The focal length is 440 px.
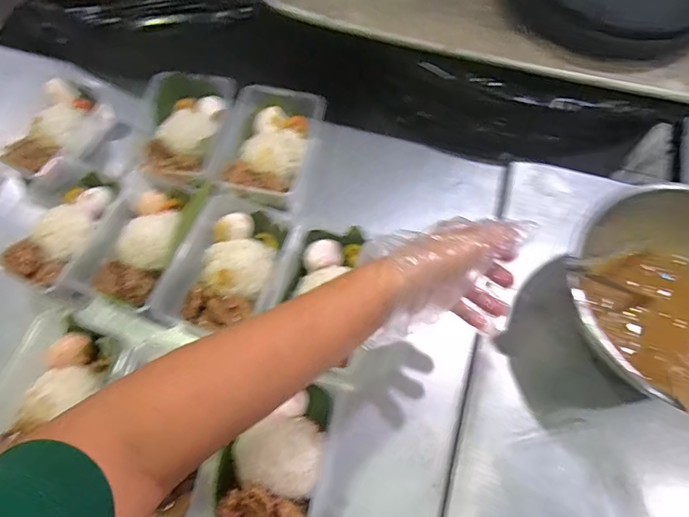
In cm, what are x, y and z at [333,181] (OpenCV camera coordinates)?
(-1.6, -10.9, 63.3)

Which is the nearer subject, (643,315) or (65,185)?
(643,315)

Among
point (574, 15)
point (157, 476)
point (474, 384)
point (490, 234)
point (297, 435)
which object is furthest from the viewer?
point (574, 15)

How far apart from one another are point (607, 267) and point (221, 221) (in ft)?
1.53

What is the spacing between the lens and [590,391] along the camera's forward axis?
19.27 inches

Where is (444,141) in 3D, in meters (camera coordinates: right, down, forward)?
(0.147, -0.173, 0.666)

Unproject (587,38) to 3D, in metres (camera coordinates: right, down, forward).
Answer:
(0.315, -0.285, 0.596)

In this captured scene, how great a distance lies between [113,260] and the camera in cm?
54.3

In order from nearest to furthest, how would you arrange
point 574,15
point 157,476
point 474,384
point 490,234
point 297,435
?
point 157,476 → point 490,234 → point 297,435 → point 474,384 → point 574,15

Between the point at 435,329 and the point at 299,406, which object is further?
the point at 435,329

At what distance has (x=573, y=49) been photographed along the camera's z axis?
0.60 meters

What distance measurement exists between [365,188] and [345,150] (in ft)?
0.21

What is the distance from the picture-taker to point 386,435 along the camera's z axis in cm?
48.3

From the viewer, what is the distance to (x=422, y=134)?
0.67 m

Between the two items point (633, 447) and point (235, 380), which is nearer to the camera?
point (235, 380)

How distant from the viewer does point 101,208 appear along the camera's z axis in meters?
0.56

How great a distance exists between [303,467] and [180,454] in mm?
200

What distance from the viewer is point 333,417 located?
45.7cm

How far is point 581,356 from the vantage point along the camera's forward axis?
0.51 meters

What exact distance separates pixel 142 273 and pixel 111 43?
38.8cm

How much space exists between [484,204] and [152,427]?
51.3 centimetres

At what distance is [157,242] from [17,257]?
162 millimetres

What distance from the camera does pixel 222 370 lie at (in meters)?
0.27
